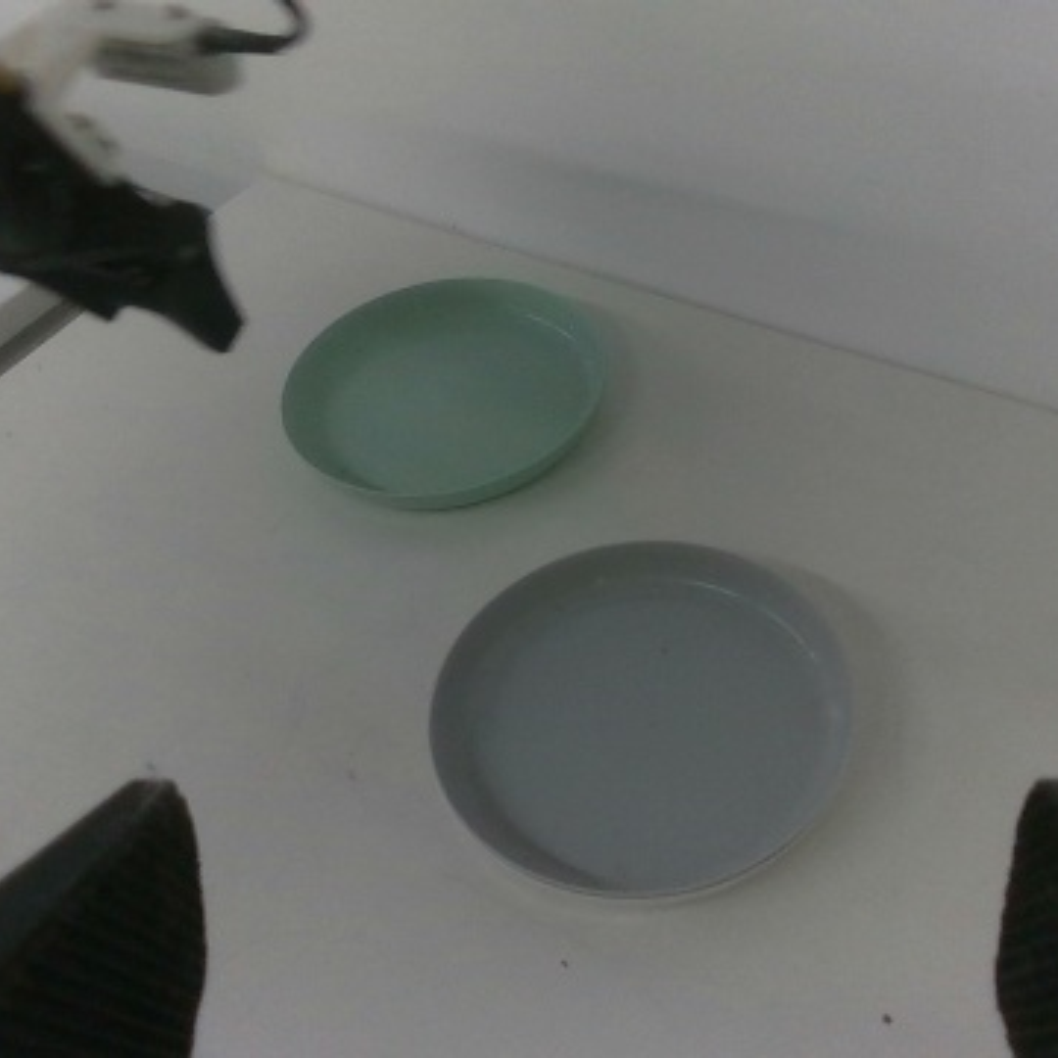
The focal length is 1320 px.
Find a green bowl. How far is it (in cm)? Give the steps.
Position in the image: (445, 392)
Edges: (283, 393), (601, 393)
Span in pixels = 601 - 283 = 318 px
True span ≈ 18.0 cm
Distance = focal length · true span / span in pixels = 1320 · 18.0 / 318 = 74.7 cm
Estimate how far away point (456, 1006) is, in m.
0.511
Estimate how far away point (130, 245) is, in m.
0.547
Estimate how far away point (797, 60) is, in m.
0.650
